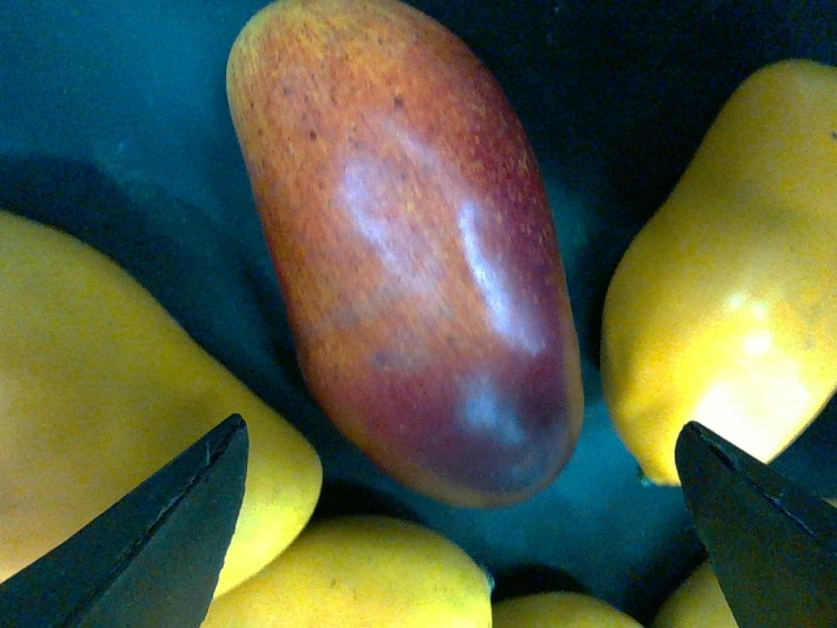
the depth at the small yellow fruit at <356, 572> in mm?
It's about 126 millimetres away.

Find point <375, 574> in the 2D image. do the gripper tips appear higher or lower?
The gripper tips are higher in the 2D image.

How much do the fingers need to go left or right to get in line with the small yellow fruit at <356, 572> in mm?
Best guess: 23 millimetres to the left.

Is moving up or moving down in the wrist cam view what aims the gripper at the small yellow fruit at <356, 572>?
In the picture, down.

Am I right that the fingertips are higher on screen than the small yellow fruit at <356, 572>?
Yes.

